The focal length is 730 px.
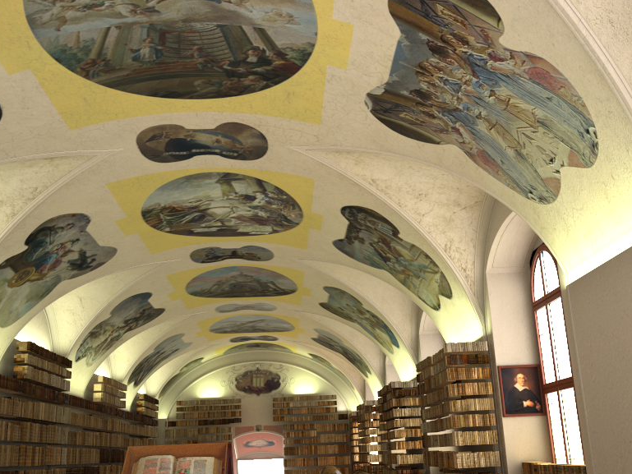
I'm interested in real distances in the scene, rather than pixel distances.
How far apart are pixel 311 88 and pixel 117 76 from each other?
9.74 feet

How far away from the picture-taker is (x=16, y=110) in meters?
11.2

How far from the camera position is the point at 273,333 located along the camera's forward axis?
34.9 meters

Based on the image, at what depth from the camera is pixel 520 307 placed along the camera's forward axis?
14938 mm

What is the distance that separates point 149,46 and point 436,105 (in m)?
4.21

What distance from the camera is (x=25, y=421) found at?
19706 mm

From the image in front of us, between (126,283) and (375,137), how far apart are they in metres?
11.7

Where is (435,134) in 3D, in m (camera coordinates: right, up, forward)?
(1.85, 1.58, 11.19)

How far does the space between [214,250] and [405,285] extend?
18.7 ft

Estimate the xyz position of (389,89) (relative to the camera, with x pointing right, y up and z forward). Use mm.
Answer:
(1074, 2159, 10684)

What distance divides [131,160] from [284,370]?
2725 cm

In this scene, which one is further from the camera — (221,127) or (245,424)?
(245,424)

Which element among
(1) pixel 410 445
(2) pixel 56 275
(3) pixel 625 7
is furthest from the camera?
(1) pixel 410 445

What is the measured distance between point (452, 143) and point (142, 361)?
2253cm

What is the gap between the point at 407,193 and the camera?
14439 mm

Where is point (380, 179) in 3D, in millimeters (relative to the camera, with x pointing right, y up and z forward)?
(1267, 1122, 14205)

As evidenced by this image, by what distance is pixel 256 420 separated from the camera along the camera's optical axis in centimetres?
3897

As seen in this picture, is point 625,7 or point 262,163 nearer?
point 625,7

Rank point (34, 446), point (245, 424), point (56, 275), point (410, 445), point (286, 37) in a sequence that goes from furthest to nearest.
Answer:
point (245, 424), point (410, 445), point (34, 446), point (56, 275), point (286, 37)

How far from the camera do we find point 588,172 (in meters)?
9.00

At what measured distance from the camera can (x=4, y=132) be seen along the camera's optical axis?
38.0 feet

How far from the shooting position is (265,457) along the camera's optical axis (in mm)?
41012
